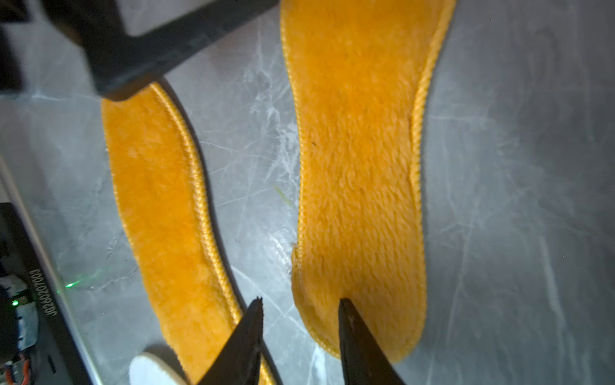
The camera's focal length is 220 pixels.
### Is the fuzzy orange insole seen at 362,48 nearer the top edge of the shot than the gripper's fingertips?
yes

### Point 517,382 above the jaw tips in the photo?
no

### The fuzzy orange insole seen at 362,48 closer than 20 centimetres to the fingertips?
yes

